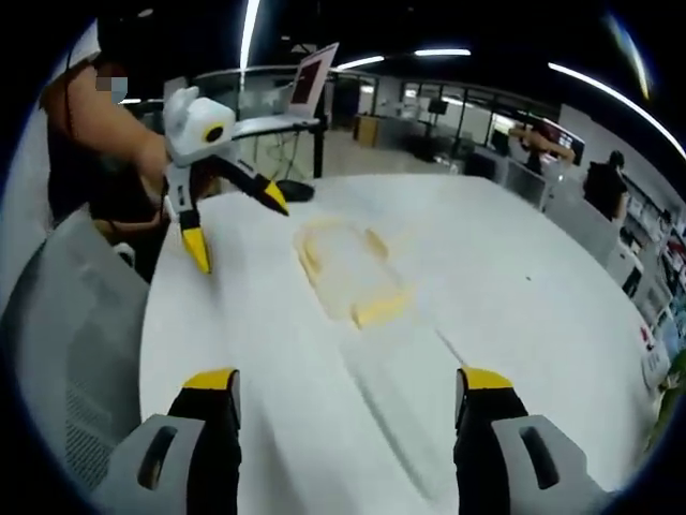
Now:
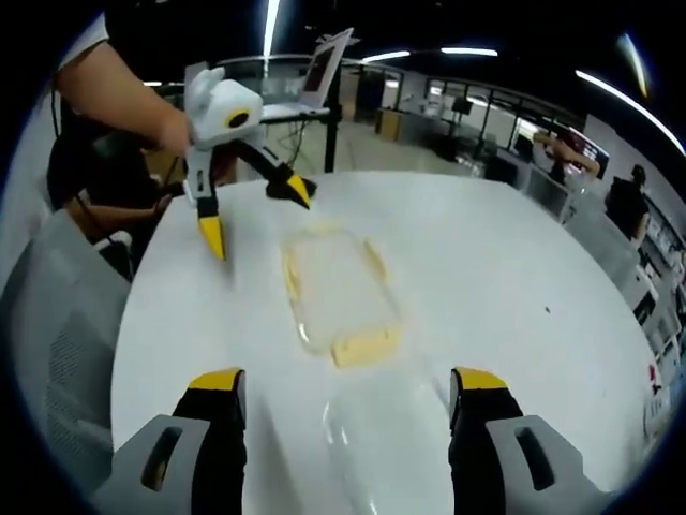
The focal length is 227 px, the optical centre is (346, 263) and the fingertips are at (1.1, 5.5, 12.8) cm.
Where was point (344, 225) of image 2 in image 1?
[346, 218]
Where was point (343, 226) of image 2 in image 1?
[345, 219]
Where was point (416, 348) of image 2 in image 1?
[422, 312]
